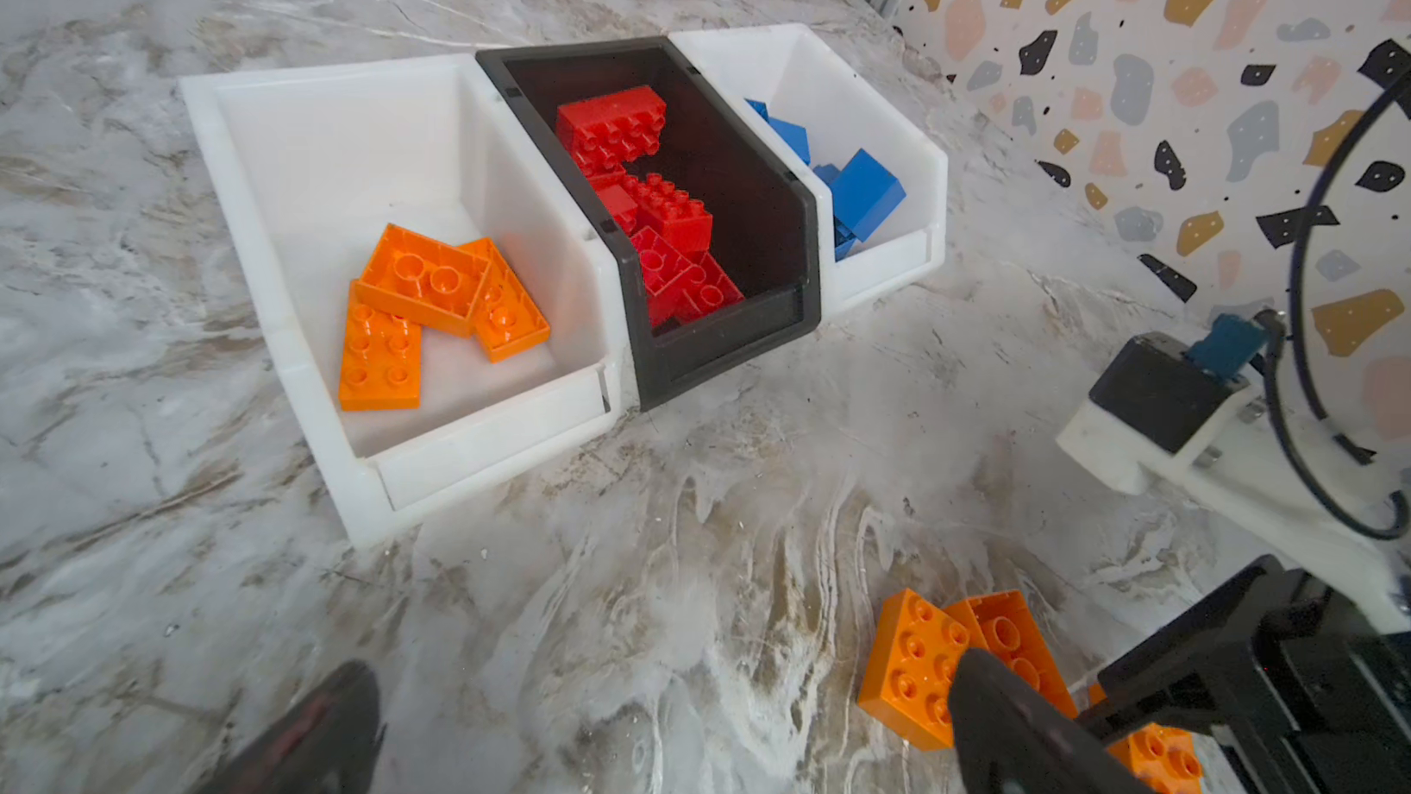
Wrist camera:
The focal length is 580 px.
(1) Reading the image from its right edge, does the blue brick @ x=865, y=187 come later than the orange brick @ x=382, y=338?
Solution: No
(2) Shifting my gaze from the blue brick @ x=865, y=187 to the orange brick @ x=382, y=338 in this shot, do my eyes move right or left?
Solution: Left
